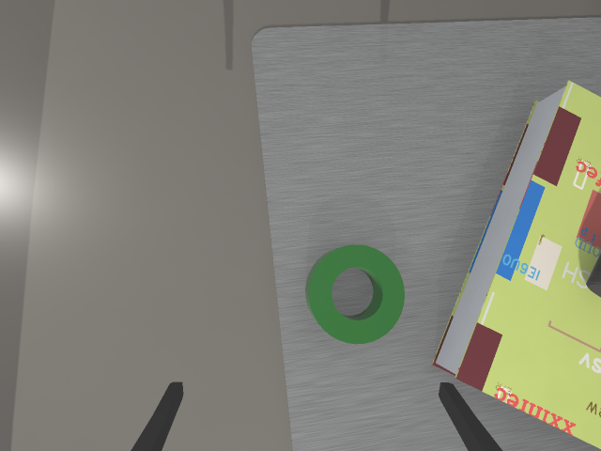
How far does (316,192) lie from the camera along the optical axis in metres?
0.228

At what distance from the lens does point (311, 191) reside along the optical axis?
228mm

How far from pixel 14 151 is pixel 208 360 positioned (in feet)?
0.597

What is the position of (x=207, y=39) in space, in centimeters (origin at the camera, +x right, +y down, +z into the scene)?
(-6.6, -13.1, 23.5)

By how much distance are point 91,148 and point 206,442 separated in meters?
0.199

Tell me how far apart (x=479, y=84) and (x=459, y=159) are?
0.062m

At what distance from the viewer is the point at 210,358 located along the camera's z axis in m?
0.210

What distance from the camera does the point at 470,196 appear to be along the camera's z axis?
9.41 inches

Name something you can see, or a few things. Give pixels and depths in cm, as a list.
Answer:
- book (539,275): 20.6 cm

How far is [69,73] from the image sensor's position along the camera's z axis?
0.222 metres

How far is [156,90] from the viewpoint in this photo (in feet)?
0.744

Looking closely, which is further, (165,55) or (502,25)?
(502,25)

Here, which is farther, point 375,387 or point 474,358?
point 375,387

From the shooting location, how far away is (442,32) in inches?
9.96

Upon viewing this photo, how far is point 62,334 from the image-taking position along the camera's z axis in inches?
7.99

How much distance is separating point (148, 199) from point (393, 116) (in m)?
0.179

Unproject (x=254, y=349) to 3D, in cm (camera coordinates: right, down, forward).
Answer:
(-3.0, 8.0, 21.3)
